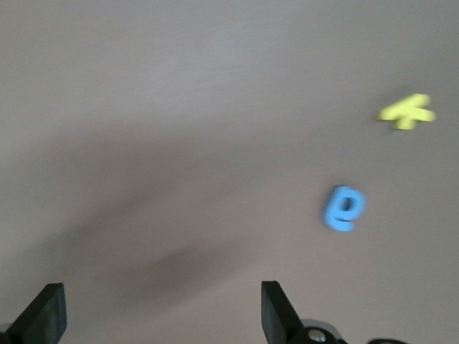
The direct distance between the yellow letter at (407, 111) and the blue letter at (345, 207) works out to 85 mm.
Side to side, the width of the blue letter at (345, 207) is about 25 mm.
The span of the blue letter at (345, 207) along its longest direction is 35 mm.
